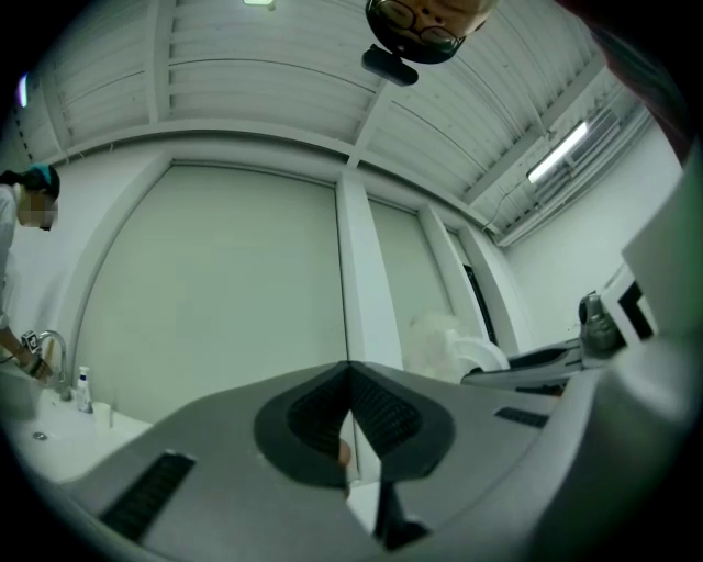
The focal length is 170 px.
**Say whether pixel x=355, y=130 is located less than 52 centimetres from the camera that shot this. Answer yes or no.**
no

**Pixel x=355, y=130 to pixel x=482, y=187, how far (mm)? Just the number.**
1574

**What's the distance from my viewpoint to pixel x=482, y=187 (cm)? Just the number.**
149.9

